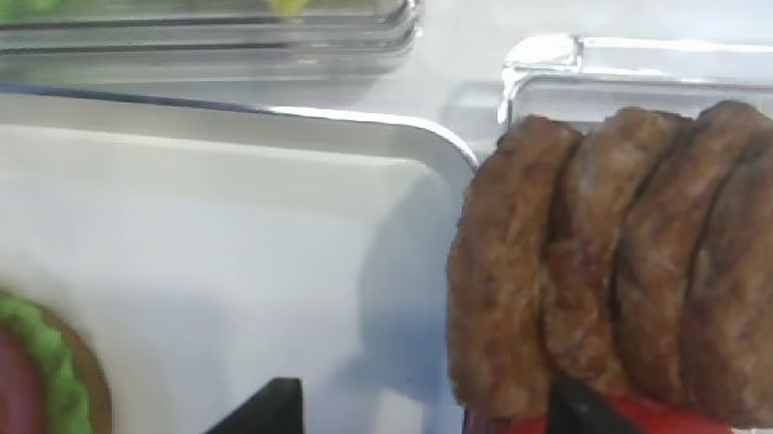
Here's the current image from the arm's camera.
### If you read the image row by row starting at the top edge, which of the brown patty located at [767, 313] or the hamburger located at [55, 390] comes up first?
the brown patty

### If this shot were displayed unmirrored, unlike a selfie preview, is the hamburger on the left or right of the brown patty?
left

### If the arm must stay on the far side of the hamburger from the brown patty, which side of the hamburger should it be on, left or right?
left

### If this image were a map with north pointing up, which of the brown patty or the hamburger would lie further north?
the brown patty

